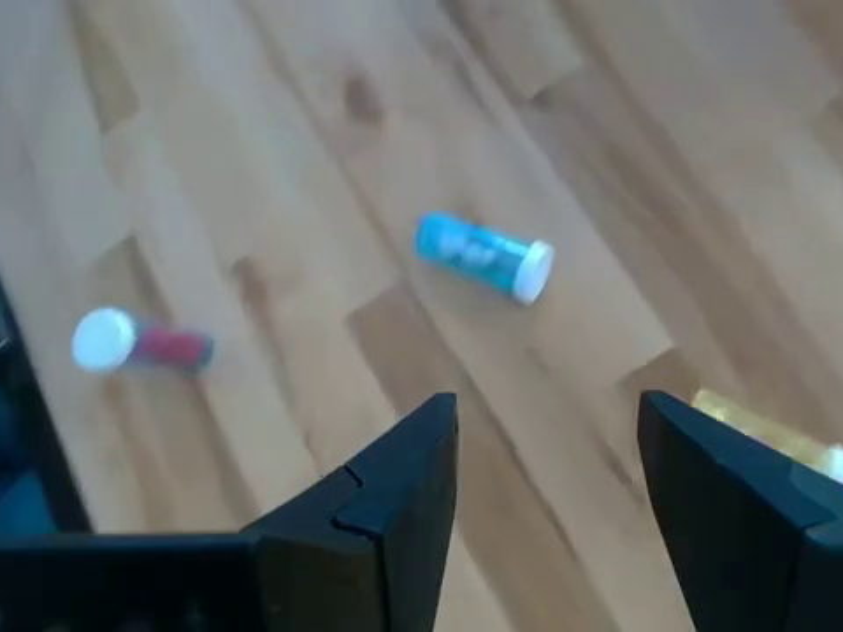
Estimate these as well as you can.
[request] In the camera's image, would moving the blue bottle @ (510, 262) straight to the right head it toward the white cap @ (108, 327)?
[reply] no
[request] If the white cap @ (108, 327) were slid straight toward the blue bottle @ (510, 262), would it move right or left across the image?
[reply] right
